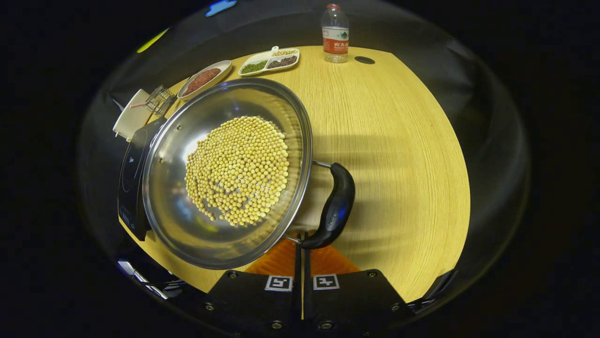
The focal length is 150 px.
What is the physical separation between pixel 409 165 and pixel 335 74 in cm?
25.4

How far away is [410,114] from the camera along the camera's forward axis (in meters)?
0.198

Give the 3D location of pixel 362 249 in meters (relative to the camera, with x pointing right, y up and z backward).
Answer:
(0.075, -0.105, -0.150)

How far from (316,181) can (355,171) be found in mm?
53

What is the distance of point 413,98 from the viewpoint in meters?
0.208

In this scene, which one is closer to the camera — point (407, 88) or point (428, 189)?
point (428, 189)

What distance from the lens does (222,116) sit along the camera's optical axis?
8.50 inches

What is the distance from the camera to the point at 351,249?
0.153 meters

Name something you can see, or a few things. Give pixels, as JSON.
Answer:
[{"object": "cooktop", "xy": [132, 178]}]

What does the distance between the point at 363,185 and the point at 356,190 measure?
0.012 m

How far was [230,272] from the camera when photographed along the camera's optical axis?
0.211ft

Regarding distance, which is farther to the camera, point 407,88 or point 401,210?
point 407,88

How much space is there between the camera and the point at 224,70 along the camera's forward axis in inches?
11.21

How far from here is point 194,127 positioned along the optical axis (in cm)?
20.8

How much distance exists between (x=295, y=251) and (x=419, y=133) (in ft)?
0.866

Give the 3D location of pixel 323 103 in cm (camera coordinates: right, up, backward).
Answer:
(3.8, 13.5, -22.9)

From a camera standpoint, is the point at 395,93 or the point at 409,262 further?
the point at 395,93

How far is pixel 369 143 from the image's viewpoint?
19.3 cm
